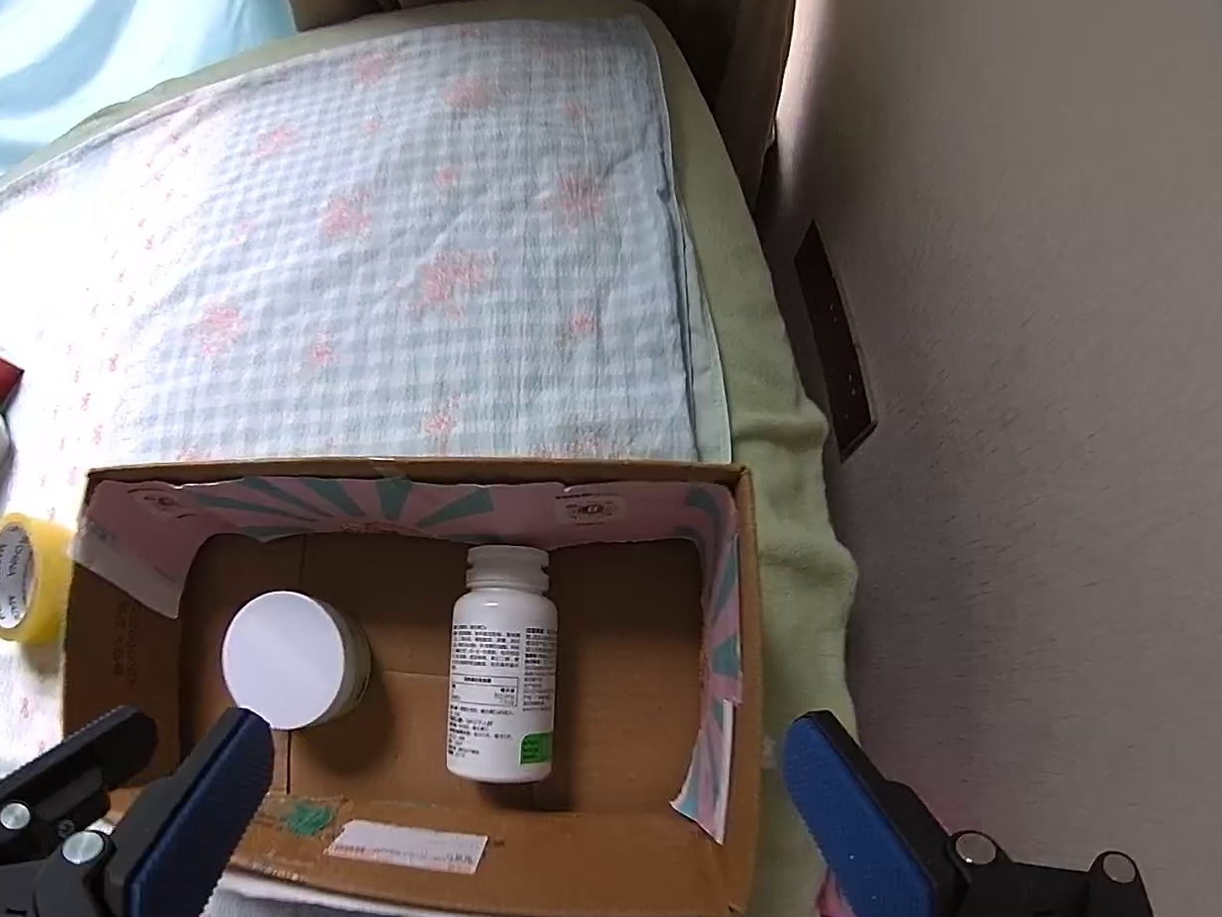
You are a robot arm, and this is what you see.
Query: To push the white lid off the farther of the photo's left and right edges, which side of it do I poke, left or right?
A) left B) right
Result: A
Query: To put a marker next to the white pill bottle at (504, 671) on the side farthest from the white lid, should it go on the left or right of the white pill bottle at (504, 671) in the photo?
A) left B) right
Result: B
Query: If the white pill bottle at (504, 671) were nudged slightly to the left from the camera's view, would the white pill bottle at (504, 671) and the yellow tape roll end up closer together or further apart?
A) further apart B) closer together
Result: B
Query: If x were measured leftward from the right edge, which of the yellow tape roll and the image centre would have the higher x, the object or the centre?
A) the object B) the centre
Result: A
